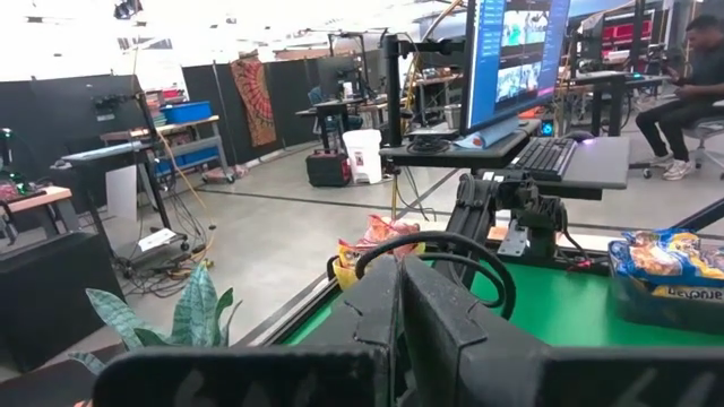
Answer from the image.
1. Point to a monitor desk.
(496,152)
